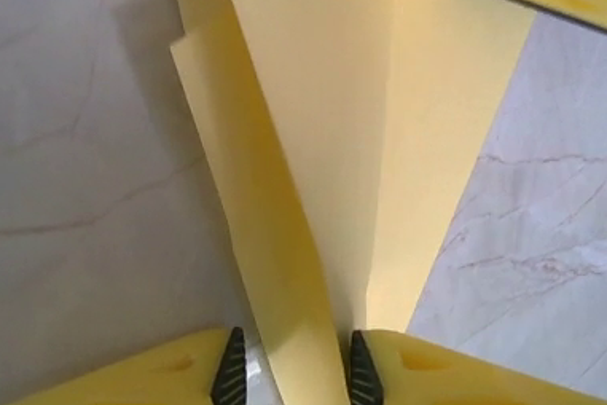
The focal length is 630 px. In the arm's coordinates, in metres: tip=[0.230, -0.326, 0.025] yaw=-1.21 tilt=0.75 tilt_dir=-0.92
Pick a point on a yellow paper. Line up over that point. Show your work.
Yellow paper: at (274, 249)
Spot straight below the gripper: (270, 343)
Offset right in the image ≈ 0.001 m
Offset up in the image ≈ 0.017 m
Image right, in the arm's axes = (cos(yaw), sin(yaw)) = (cos(-1.21), sin(-1.21)) = (0.353, -0.936)
Image up, in the arm's axes = (-sin(yaw), cos(yaw)) = (0.936, 0.353)
Move = offset right × image right + offset up × image up = 0.001 × (0.353, -0.936) + 0.017 × (0.936, 0.353) = (0.016, 0.005) m
Goal = tip + move = (0.230, -0.326) + (0.016, 0.005) = (0.246, -0.321) m
Distance to move = √(0.016² + 0.005²) = 0.017 m
Lined up before the move (within 0.02 m)? 0.017 < 0.02, so yes
